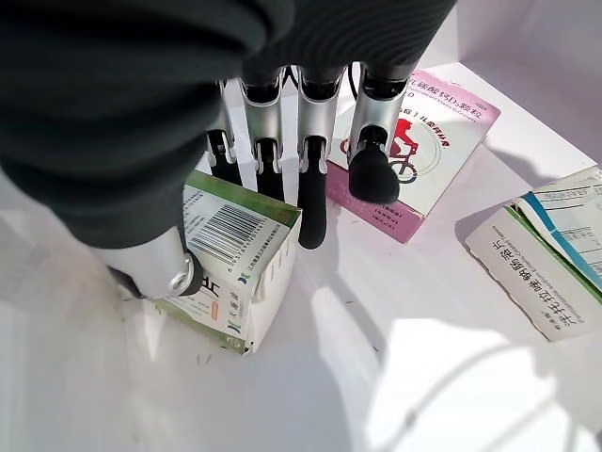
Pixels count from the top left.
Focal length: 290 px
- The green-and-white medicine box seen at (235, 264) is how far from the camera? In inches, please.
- approximately 3.9 in
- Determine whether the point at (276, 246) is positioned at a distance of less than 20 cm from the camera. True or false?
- true
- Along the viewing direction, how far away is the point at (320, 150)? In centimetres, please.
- approximately 14.4 cm
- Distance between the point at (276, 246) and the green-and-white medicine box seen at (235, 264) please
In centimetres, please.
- approximately 1.6 cm
